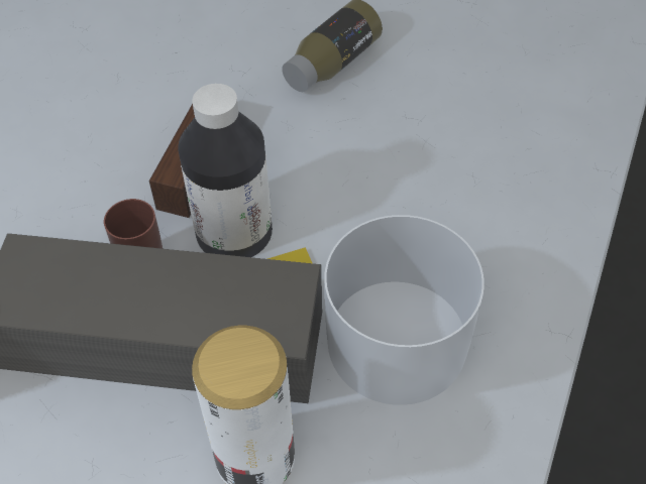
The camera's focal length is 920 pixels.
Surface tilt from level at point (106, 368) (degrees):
90
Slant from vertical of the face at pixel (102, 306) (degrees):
90
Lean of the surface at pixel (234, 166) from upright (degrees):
31
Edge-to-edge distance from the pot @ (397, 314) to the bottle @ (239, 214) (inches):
3.1
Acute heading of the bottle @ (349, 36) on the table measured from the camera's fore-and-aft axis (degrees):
41
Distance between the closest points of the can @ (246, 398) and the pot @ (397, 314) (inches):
2.2
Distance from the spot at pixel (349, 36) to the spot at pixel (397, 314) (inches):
10.7
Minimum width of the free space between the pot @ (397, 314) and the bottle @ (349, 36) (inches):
8.0
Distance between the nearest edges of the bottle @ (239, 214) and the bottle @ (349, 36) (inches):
4.8
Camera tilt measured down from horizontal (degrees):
54
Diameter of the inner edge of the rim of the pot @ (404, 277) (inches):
4.0
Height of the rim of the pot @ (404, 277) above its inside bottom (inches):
3.1
